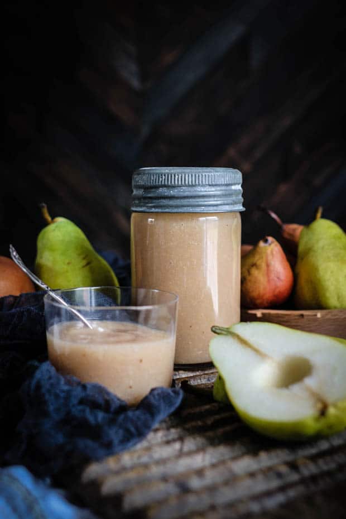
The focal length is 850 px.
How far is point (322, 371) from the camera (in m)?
0.481
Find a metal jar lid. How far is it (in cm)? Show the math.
Position in the image: (187, 190)
Endpoints: (132, 190), (241, 190)
Apparent span = 241 − 132 = 109 px
Real span ≈ 7.3 cm
Depth = focal length × real span / apparent span = 850 × 7.3 / 109 = 56.9 cm
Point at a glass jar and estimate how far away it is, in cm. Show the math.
Position in the image: (190, 248)
Endpoints: (178, 167), (203, 363)
Apparent span = √((203 − 178)² + (363 − 167)²) = 198 px
Real span ≈ 13.3 cm
Depth = focal length × real span / apparent span = 850 × 13.3 / 198 = 57.1 cm
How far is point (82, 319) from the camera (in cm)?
51.9
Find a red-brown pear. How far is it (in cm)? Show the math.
Position in the image: (265, 275)
Endpoints: (261, 307), (270, 236)
Apparent span = √((270 − 261)² + (307 − 236)²) = 72 px
Real span ≈ 5.3 cm
Depth = focal length × real span / apparent span = 850 × 5.3 / 72 = 62.6 cm
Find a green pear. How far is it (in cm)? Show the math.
Position in the image: (69, 258)
Endpoints: (41, 231), (117, 286)
Apparent span = √((117 − 41)² + (286 − 231)²) = 94 px
Real span ≈ 7.3 cm
Depth = focal length × real span / apparent span = 850 × 7.3 / 94 = 66.0 cm
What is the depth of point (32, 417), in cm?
47.9
